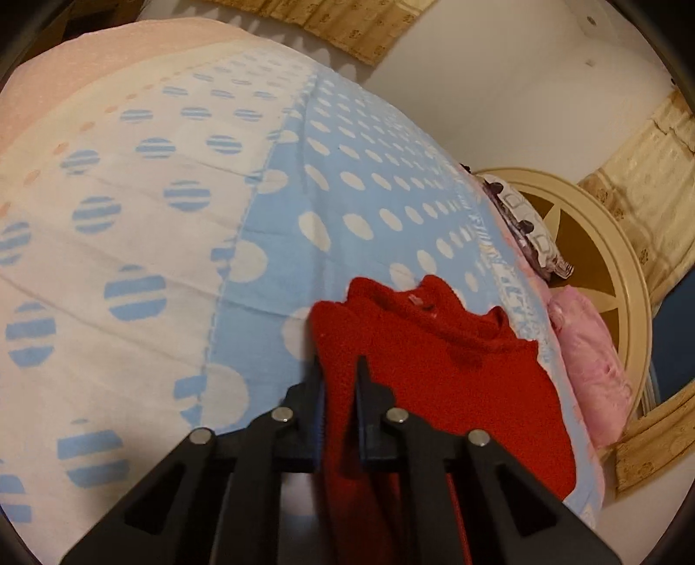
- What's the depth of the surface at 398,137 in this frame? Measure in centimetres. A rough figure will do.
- Roughly 53 cm.
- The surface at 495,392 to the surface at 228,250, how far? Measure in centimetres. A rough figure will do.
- I'd say 24 cm.
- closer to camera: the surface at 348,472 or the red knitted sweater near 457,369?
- The surface at 348,472 is closer.
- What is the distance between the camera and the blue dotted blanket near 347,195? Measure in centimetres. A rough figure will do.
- 23 cm or so.
